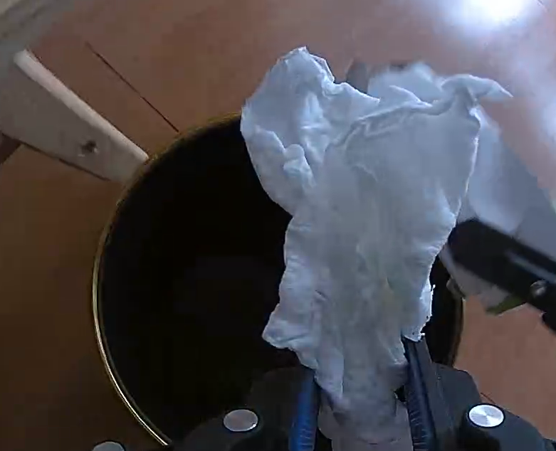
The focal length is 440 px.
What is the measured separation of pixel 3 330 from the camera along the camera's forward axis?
442mm

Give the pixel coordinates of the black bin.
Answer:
(185, 294)

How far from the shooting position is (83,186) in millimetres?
503

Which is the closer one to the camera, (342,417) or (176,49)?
(342,417)

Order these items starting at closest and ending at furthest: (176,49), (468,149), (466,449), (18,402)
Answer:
(466,449) < (468,149) < (18,402) < (176,49)

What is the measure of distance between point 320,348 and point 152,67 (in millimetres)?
552

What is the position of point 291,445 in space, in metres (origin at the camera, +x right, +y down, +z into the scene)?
(0.001, 0.042, 0.076)

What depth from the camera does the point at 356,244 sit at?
0.107 metres

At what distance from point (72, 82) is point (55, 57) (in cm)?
5.7

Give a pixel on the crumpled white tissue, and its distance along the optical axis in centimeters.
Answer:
(363, 223), 10.7 centimeters

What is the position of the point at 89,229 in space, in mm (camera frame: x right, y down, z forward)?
(-228, 4, 494)

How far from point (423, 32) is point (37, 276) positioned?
27.75 inches

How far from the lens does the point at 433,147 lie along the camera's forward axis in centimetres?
10.4

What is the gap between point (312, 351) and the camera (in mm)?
104

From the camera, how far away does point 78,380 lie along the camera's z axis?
0.450 m

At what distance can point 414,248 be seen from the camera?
10.2 cm

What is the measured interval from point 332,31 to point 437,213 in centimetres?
62.3

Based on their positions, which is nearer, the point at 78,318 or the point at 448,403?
the point at 448,403

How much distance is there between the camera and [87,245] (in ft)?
1.603
